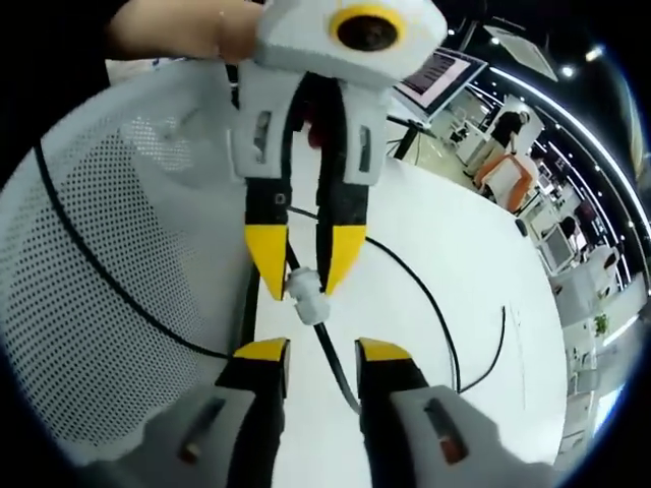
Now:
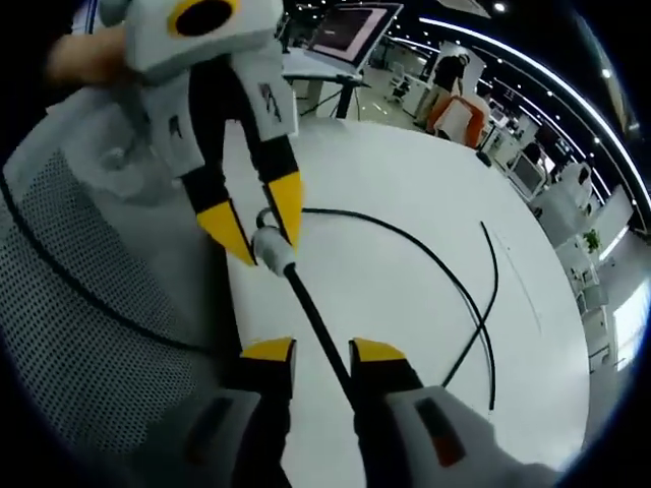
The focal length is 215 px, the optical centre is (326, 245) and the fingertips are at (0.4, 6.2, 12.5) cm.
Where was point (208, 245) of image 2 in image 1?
[246, 255]
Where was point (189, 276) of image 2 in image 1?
[220, 280]
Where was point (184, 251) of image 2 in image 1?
[220, 251]
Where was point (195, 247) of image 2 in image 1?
[233, 251]
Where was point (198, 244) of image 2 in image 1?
[237, 249]
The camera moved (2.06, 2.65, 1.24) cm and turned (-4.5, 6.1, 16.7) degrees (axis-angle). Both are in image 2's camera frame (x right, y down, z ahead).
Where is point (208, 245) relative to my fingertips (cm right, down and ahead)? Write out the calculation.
Match in image 1: (246, 255)
Lens distortion: too large to triangulate
Estimated depth ≈ 23.6 cm
Right of the camera ≈ -14.5 cm
Down from the camera ≈ 0.0 cm
From the fingertips = (right, down, depth) - fingertips = (-14.5, 0.0, 23.6) - (0.4, 6.2, 12.5) = (-14.9, -6.2, 11.1) cm
Between the fingers? no
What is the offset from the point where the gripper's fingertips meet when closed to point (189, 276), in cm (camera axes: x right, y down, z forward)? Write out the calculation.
Match in image 1: (220, 280)
Lens distortion: too large to triangulate
Estimated depth ≈ 19.8 cm
Right of the camera ≈ -14.8 cm
Down from the camera ≈ 3.3 cm
From the fingertips = (right, down, depth) - fingertips = (-14.8, 3.3, 19.8) - (0.4, 6.2, 12.5) = (-15.2, -2.9, 7.3) cm
Between the fingers? no
